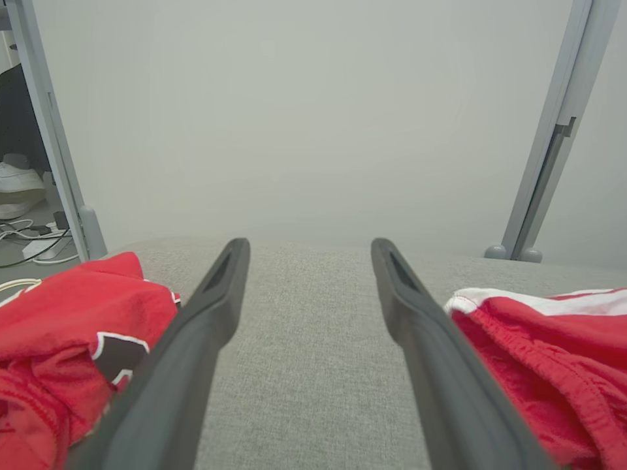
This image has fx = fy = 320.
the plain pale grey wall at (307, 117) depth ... 59.7 cm.
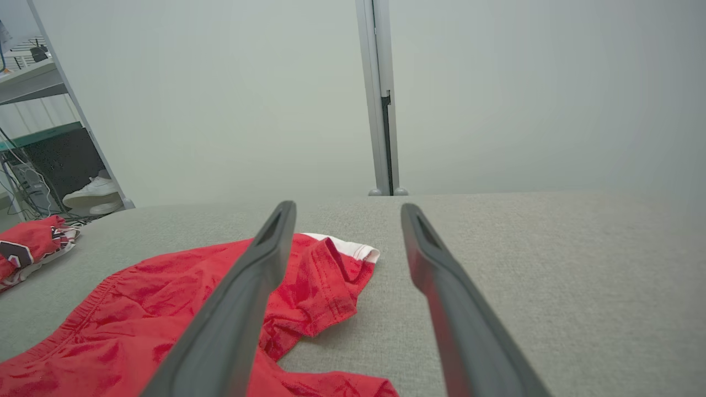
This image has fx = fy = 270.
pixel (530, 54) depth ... 53.3 cm.
